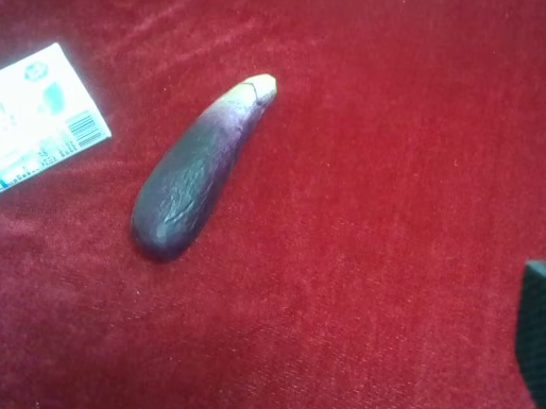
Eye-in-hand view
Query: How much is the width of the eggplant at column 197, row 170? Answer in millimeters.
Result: 39 millimeters
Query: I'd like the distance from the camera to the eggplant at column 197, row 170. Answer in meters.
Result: 0.396 meters
